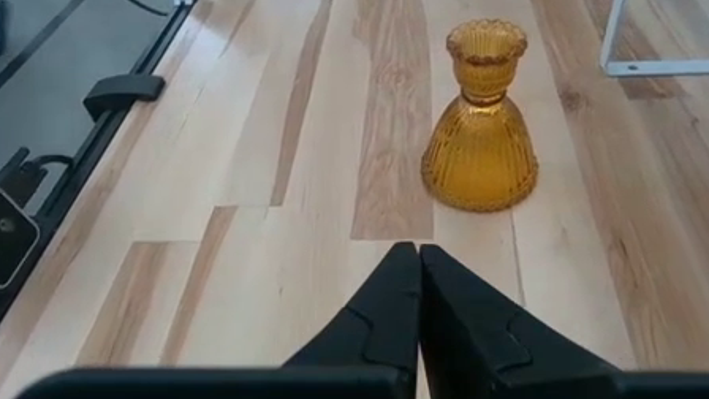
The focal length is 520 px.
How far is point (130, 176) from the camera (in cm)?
33.8
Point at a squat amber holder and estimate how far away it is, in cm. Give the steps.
Location: (478, 141)
Edges: (479, 19), (479, 211)
Apparent size = 211 − 19 = 192 px
True size ≈ 10.2 cm
Distance = focal length × true size / apparent size = 520 × 10.2 / 192 = 27.6 cm
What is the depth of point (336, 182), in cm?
31.6
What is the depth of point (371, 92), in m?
0.375
